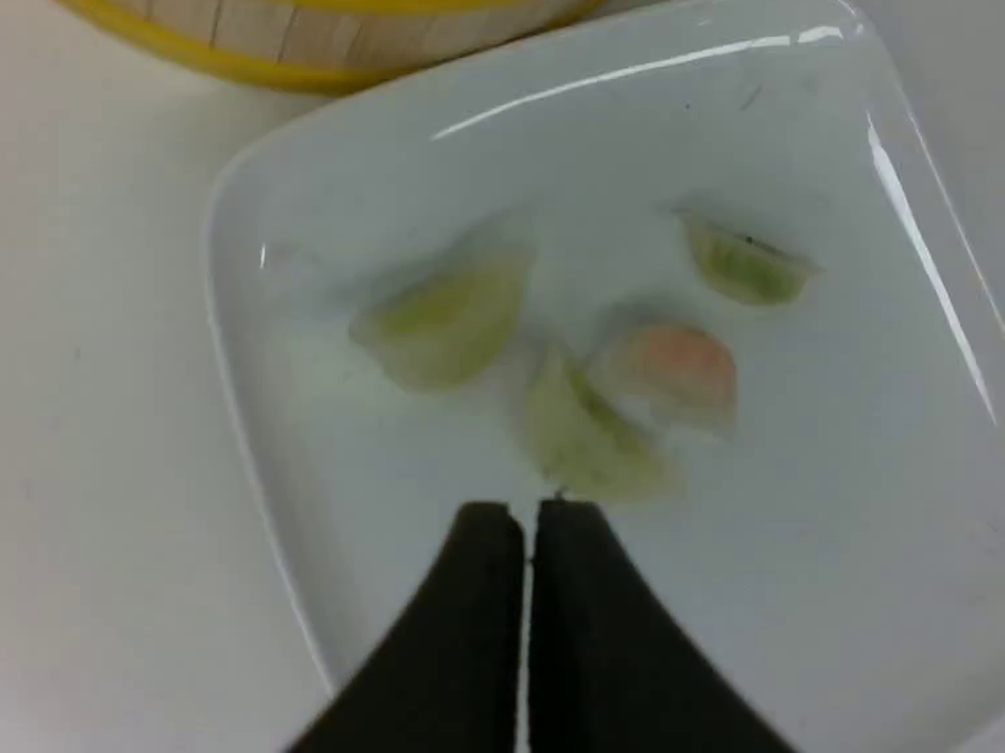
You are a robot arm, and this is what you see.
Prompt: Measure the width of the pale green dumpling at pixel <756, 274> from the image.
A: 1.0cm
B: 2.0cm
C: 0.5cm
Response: B

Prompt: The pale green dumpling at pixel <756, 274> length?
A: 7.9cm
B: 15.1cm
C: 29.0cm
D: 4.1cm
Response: D

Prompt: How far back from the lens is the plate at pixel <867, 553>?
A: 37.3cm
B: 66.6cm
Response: A

